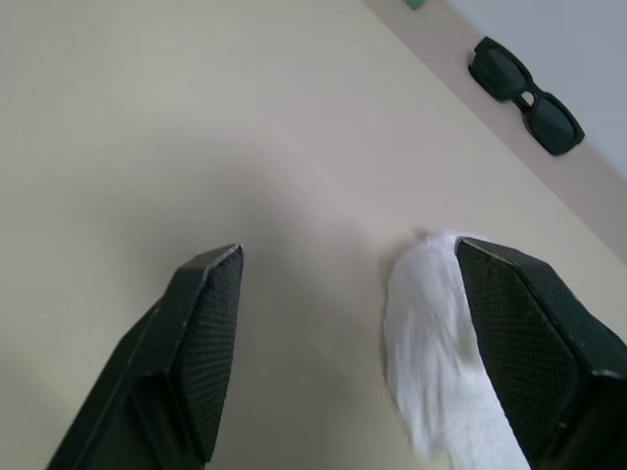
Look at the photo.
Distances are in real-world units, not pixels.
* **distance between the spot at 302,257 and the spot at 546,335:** 0.105 meters
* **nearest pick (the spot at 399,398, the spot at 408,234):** the spot at 399,398
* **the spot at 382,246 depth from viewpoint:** 0.191 meters
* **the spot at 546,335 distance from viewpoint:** 0.064 meters
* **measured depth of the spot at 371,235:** 0.192 meters
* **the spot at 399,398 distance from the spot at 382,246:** 0.073 meters
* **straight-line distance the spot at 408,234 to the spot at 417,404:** 0.092 meters
